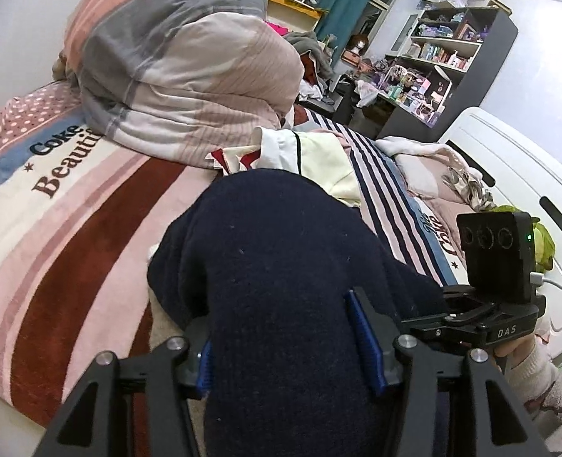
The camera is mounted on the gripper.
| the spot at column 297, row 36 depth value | 1555 millimetres |
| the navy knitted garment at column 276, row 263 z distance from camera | 99 millimetres |
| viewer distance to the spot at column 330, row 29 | 2105 millimetres |
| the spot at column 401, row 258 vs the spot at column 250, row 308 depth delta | 472 millimetres |
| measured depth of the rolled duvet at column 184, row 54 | 387 millimetres |
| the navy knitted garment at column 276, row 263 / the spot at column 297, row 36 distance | 2086 millimetres |
